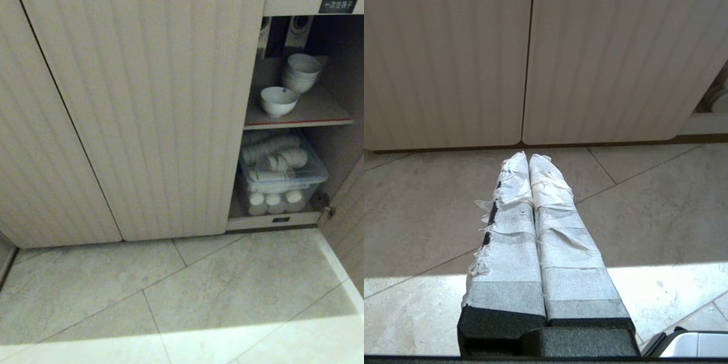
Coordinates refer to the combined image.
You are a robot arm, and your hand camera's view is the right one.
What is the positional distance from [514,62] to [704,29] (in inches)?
14.53

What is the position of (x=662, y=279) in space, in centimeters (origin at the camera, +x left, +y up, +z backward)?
(-26.0, -22.2, -78.3)

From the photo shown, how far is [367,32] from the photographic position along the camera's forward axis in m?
0.563

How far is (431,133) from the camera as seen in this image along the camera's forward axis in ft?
2.649

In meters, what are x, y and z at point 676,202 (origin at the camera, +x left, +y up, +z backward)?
(-0.336, -0.054, -0.906)

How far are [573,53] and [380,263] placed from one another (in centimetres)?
62.5

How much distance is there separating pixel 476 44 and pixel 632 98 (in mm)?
385

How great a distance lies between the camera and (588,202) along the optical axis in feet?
2.869

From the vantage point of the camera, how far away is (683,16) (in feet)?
2.100

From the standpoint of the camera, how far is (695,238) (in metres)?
0.852

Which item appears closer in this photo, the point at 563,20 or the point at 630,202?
the point at 563,20

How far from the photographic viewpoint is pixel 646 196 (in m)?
0.906

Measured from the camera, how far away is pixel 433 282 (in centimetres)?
70.8

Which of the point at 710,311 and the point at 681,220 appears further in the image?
the point at 681,220

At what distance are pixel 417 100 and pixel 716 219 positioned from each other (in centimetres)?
79.3

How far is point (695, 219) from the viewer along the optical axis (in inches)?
34.74

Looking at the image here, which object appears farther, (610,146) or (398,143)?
(610,146)
